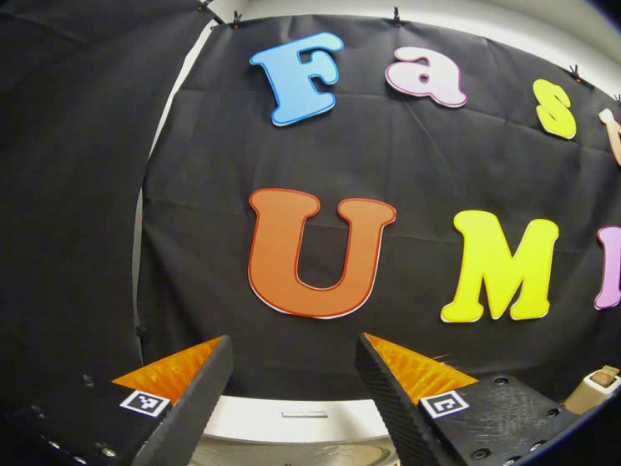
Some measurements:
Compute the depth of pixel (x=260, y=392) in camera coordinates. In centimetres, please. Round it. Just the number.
49

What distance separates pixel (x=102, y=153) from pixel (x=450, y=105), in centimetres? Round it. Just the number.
82

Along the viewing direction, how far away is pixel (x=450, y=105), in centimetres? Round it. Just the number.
52

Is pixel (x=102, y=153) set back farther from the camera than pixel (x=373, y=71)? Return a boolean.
False

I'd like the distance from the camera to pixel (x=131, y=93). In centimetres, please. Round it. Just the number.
44

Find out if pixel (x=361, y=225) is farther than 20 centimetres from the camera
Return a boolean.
True

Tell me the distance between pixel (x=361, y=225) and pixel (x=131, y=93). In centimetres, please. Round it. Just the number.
63

